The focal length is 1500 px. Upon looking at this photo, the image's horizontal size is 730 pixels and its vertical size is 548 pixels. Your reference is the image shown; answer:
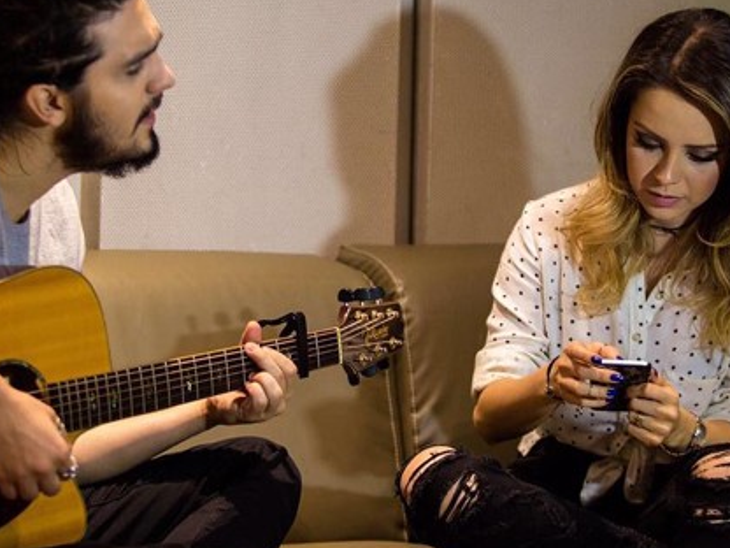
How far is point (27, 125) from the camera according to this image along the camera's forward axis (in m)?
1.87

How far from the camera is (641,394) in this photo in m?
2.21

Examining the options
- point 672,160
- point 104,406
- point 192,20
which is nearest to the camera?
point 104,406

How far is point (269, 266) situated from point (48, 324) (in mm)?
921

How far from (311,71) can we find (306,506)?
2.95 feet

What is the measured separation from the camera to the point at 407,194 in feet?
10.5

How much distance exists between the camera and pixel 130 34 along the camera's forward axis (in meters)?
1.89

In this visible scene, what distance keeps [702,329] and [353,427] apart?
649 millimetres

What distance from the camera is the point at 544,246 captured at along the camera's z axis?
2.51 metres

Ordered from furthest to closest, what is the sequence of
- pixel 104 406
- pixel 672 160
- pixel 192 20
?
pixel 192 20 > pixel 672 160 > pixel 104 406

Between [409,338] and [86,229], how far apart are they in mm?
631

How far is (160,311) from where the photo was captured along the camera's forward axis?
2.54m

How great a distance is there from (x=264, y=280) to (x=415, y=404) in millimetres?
360

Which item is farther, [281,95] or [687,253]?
[281,95]

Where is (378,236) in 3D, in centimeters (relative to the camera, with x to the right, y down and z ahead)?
(3, -8, 314)

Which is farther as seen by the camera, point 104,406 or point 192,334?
point 192,334

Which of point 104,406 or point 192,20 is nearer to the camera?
point 104,406

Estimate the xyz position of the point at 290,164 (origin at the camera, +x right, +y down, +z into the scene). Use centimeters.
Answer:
(-15, -22, 297)

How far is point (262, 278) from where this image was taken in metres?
2.68

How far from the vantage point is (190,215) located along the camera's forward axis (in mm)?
2861

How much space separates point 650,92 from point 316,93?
2.75 ft

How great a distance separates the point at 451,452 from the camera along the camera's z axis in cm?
228

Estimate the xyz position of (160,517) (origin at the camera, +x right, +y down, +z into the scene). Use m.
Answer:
(-0.28, 0.33, 2.03)
